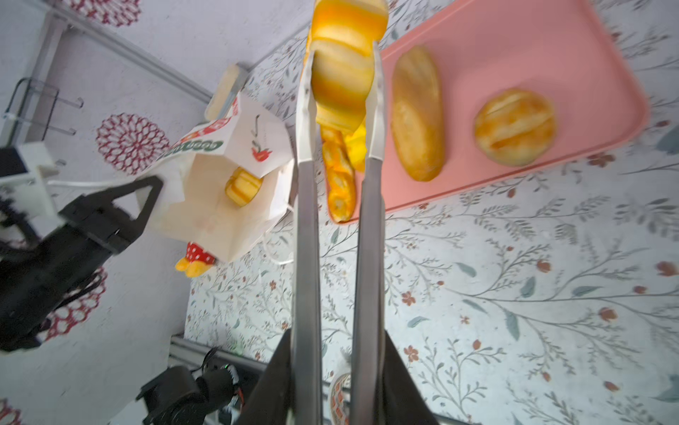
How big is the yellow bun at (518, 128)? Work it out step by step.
Real size ≈ 7.6 cm
Endpoints: (490, 100), (542, 153)
Size in pixels = sqrt((542 - 490)^2 + (153 - 100)^2) = 74 px
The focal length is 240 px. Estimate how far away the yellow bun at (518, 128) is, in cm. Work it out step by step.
Depth = focal length * real size / size in pixels = 240 * 7.6 / 74 = 24.6 cm
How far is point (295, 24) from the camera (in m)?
0.622
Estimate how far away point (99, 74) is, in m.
0.628
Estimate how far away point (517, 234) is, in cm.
26.9
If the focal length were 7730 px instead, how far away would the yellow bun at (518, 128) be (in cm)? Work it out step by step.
Depth = focal length * real size / size in pixels = 7730 * 7.6 / 74 = 793.9 cm
